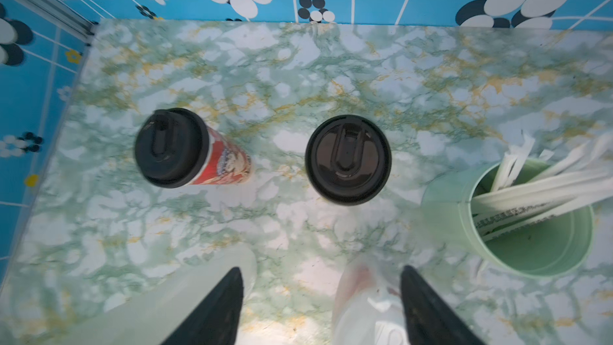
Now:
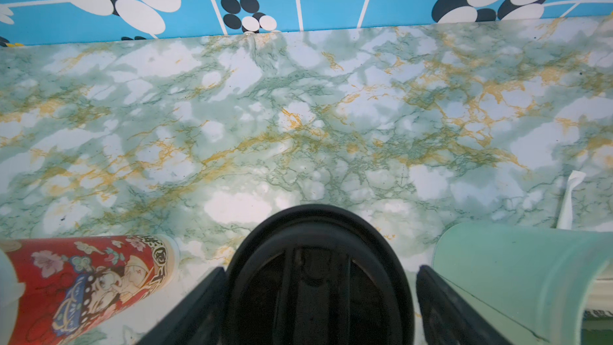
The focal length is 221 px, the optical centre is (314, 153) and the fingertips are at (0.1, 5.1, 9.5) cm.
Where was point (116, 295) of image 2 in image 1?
[233, 167]
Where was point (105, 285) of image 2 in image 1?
[231, 159]
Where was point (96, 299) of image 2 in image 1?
[228, 164]
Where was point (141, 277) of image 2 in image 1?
[241, 166]
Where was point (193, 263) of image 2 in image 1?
[264, 172]
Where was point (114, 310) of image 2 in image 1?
[230, 177]
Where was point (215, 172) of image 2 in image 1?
[281, 117]
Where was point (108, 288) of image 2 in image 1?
[232, 161]
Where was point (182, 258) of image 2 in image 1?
[257, 168]
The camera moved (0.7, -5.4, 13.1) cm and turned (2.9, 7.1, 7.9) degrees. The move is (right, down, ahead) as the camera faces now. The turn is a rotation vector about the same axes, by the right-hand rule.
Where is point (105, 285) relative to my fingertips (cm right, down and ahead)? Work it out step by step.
Same point in image 1: (231, 159)
Lens distortion: small
Without the rotation = (231, 159) rotated by (-2.9, -7.1, -7.9) degrees = (200, 185)
Parallax in y = 185 - 285 = -100 px
Pixels from centre = 185 - 153 = 32 px
Depth = (focal length * move down - pixels from centre * move ahead) / parallax = (221 * (-5.4) - 32 * 13.1) / (-100) = (-1193.4 - 419.2) / (-100) = -1612.6 / (-100) = 16.1 cm
Right of the camera: about -15.4 cm
Down from the camera: about 9.0 cm
From the fingertips = (right, down, depth) - fingertips = (-15.4, 9.0, 16.1) - (0.1, 5.1, 9.5) = (-15.5, 3.9, 6.6) cm
Between the fingers? no
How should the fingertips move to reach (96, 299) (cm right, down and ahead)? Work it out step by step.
Same point in image 1: (228, 164)
Lens distortion: small, but non-square pixels can throw off triangulation
Depth by eye: about 16.2 cm
Right of the camera: about -16.1 cm
Down from the camera: about 10.0 cm
From the fingertips = (right, down, depth) - fingertips = (-16.1, 10.0, 16.2) - (0.1, 5.1, 9.5) = (-16.2, 4.9, 6.7) cm
Between the fingers? no
